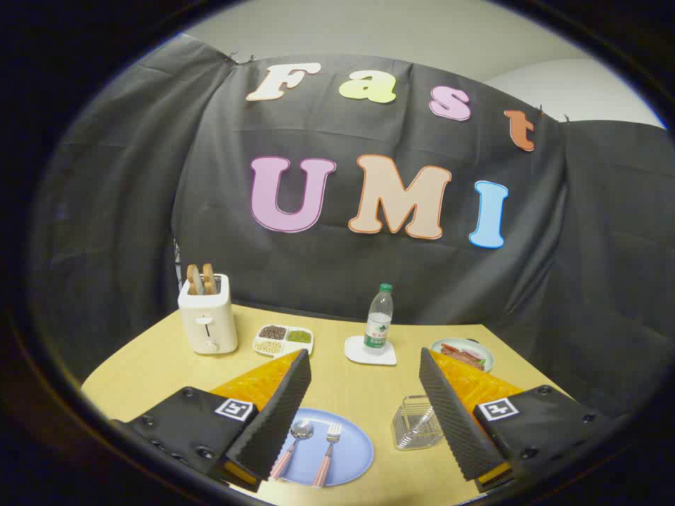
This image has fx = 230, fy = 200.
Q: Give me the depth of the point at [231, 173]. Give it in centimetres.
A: 75.4 cm
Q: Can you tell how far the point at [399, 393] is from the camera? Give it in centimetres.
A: 39.8 cm
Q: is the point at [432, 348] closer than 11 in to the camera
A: nope
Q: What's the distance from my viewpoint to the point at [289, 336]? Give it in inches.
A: 22.7 in
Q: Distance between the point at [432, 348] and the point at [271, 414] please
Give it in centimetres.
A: 60.1 cm
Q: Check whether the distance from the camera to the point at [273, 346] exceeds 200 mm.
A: yep
